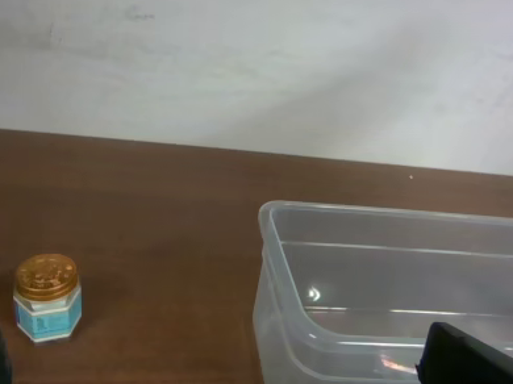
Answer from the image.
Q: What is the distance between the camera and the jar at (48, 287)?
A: 27.6 centimeters
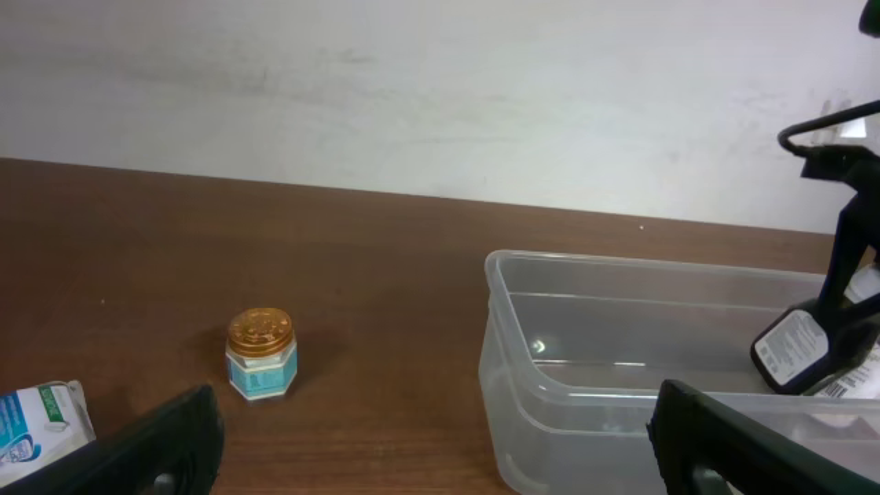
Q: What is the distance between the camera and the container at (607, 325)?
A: 35.0 centimeters
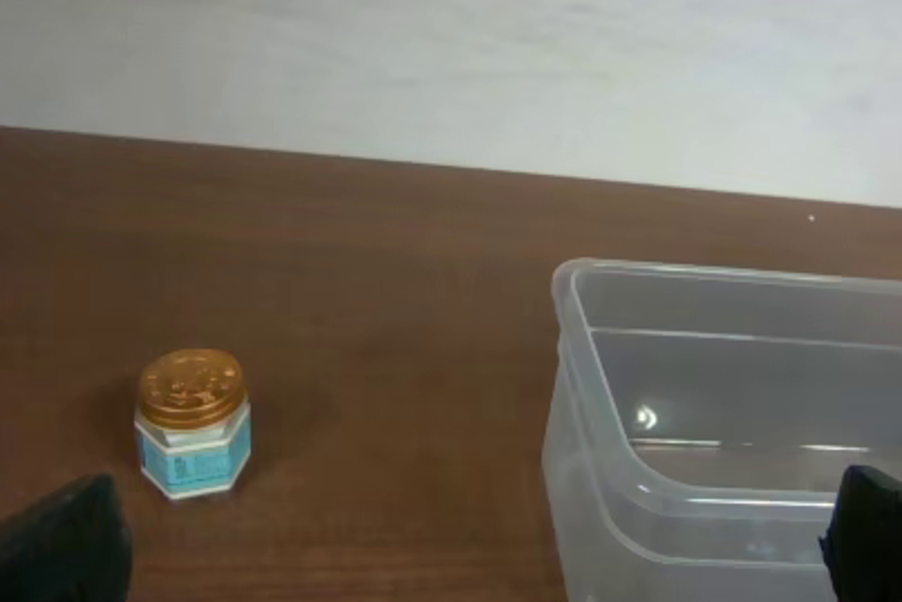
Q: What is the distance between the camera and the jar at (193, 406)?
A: 27.6 centimeters
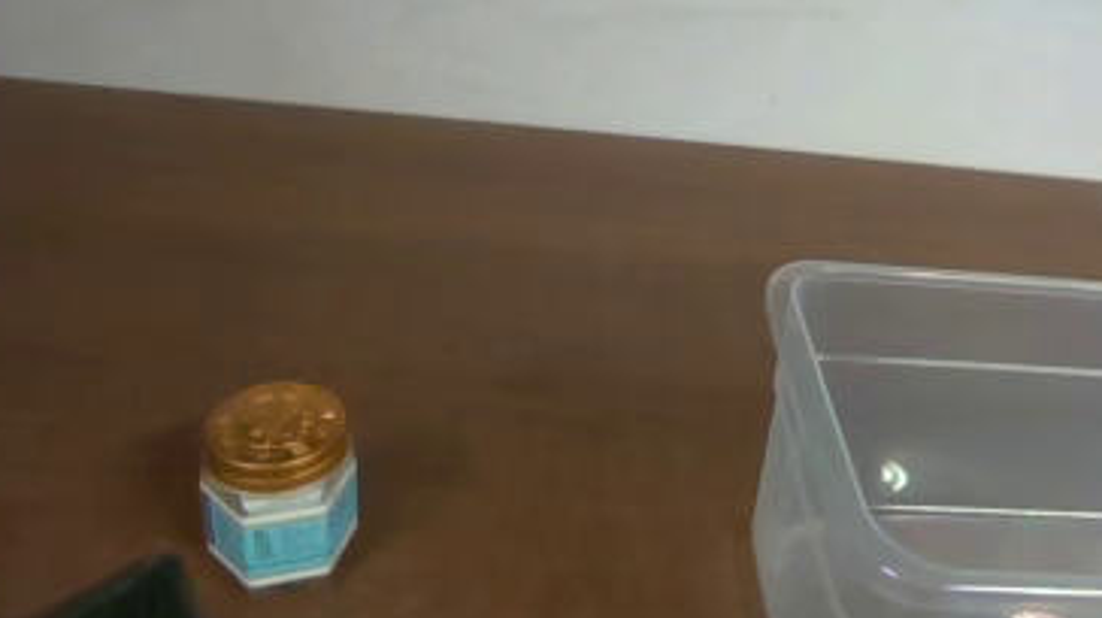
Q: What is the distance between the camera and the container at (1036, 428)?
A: 35.2 centimeters
